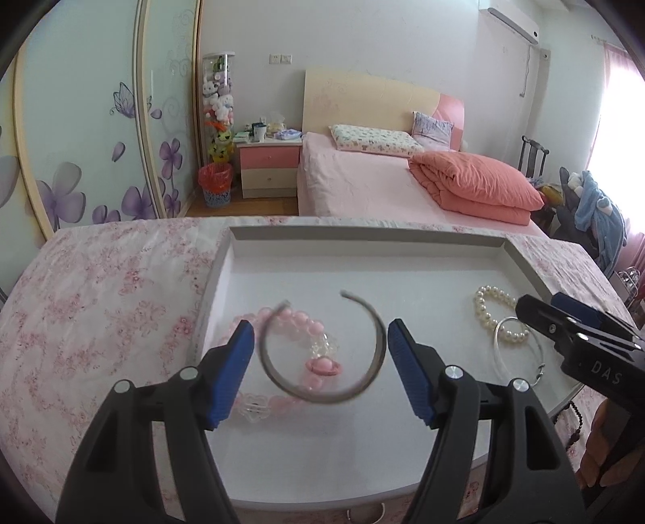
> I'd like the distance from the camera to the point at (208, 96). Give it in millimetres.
Looks like 1371 millimetres.
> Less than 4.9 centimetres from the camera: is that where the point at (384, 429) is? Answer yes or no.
No.
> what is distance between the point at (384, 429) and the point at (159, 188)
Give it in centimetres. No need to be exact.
Estimated: 154 centimetres.
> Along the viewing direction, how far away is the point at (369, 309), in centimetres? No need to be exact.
About 19 centimetres from the camera.
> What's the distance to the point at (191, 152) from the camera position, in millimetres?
Estimated at 1639 millimetres.
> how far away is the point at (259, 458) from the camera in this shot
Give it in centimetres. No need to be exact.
Depth: 10 centimetres.
